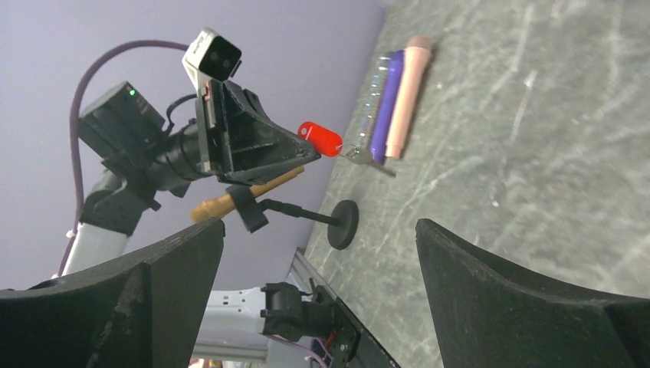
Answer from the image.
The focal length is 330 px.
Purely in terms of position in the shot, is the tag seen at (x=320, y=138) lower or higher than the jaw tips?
higher
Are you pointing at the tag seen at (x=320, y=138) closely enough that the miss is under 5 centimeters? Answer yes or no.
no
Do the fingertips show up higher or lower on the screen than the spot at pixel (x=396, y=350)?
higher
